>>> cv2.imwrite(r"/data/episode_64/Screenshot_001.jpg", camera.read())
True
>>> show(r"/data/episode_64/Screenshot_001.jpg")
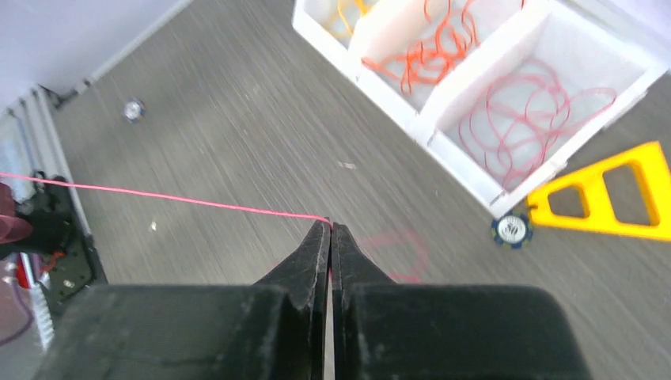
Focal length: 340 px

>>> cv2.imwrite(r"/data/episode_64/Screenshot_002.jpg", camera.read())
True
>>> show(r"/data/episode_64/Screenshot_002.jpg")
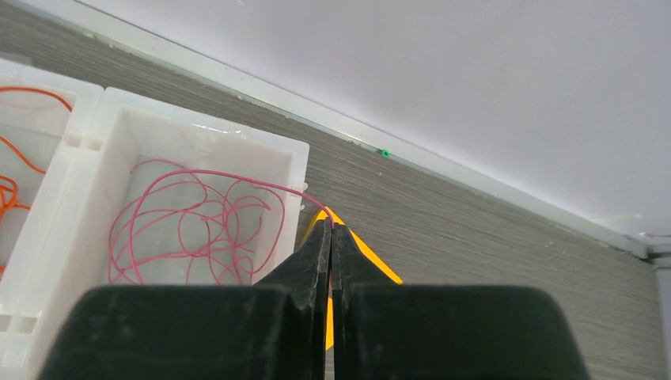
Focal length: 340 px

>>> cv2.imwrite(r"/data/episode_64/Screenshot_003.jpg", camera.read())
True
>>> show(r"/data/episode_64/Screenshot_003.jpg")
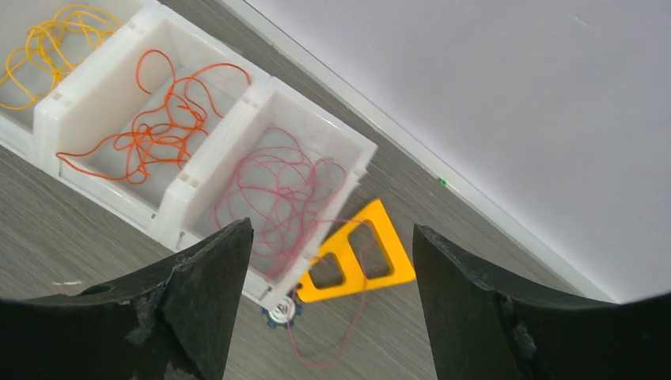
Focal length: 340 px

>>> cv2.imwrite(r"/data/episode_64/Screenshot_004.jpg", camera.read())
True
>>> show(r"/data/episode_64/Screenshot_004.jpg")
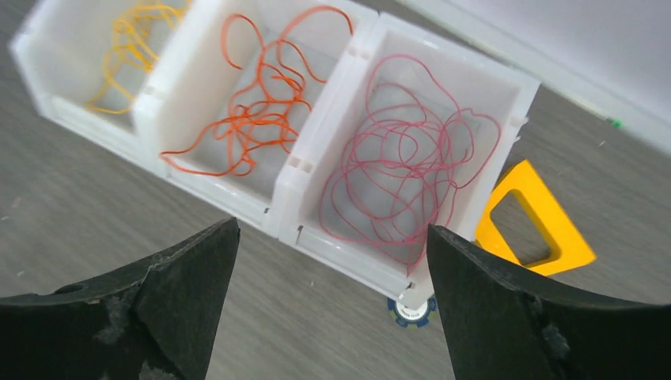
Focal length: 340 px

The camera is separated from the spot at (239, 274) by 12.0 inches.
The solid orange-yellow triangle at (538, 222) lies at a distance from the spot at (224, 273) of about 10.4 inches.
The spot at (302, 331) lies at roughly 11.6 inches from the camera.
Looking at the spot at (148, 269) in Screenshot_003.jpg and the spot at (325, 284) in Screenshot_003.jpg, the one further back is the spot at (325, 284) in Screenshot_003.jpg.
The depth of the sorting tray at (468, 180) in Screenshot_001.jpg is 13.8 inches.
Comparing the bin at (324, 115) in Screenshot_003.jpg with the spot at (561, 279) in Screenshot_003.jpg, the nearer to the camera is the bin at (324, 115) in Screenshot_003.jpg.
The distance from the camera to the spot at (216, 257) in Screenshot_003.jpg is 4.2 inches.
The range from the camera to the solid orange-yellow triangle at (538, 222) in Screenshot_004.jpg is 11.3 inches.
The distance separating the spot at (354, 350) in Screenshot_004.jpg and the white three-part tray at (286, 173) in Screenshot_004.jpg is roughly 6.5 inches.
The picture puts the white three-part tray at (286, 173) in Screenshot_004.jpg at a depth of 9.3 inches.
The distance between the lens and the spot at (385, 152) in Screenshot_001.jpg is 16.5 inches.
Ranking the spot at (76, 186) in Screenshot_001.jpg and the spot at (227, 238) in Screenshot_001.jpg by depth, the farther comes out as the spot at (76, 186) in Screenshot_001.jpg.
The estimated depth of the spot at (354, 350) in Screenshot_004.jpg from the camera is 11.4 inches.
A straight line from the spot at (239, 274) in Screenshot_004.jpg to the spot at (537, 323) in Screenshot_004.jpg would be 10.7 inches long.
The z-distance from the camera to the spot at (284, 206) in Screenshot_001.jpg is 17.2 inches.
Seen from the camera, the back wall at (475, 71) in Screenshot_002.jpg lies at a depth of 10.5 inches.
